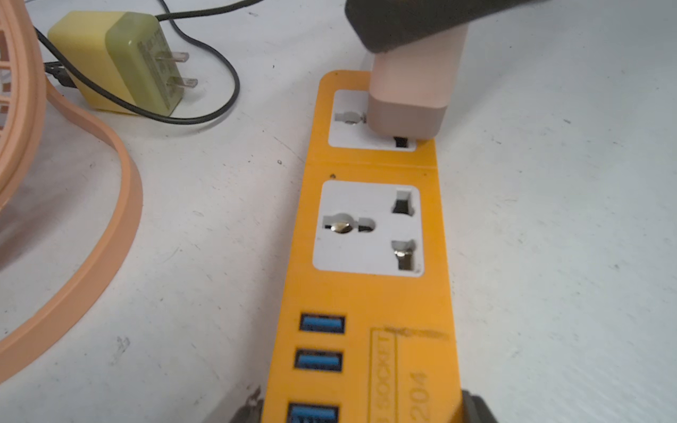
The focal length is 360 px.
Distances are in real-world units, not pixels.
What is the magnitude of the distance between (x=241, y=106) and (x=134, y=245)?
0.093m

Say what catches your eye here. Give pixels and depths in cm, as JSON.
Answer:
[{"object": "yellow plug", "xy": [114, 59], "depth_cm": 16.6}, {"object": "pink plug", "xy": [411, 104], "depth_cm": 12.1}]

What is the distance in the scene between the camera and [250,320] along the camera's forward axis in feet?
0.440

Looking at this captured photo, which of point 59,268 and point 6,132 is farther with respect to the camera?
point 59,268

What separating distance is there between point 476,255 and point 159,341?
0.128 metres

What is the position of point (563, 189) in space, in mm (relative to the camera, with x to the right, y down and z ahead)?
(104, -10, 177)

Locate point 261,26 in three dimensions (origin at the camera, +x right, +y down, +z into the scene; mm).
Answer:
(-55, -123, 245)

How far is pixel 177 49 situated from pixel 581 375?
0.861 feet

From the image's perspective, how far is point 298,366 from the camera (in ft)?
0.320

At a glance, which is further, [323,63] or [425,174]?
[323,63]

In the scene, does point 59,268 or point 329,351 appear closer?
point 329,351

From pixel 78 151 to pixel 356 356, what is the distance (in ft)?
0.578

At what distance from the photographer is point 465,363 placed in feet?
0.428

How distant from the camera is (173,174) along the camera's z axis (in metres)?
0.169

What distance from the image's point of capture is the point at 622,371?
0.133m

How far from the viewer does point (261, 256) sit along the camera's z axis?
0.486 feet

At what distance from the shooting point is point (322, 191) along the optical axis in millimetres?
127

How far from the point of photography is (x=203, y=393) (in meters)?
0.119
